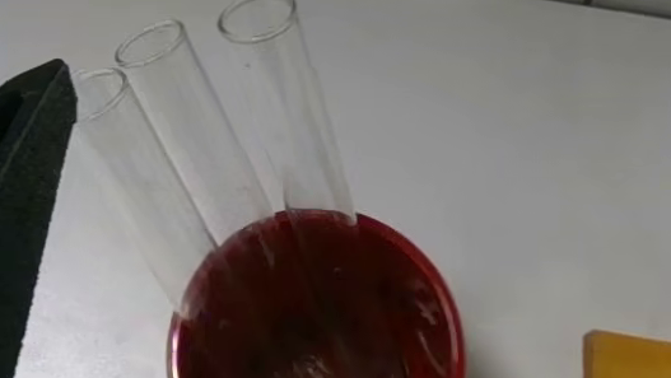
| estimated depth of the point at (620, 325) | 331 millimetres |
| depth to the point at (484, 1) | 388 millimetres |
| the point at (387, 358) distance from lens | 289 millimetres |
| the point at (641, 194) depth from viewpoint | 352 millimetres |
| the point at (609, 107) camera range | 367 millimetres |
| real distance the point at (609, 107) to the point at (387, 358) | 161 millimetres |
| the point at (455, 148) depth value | 358 millimetres |
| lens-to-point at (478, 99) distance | 368 millimetres |
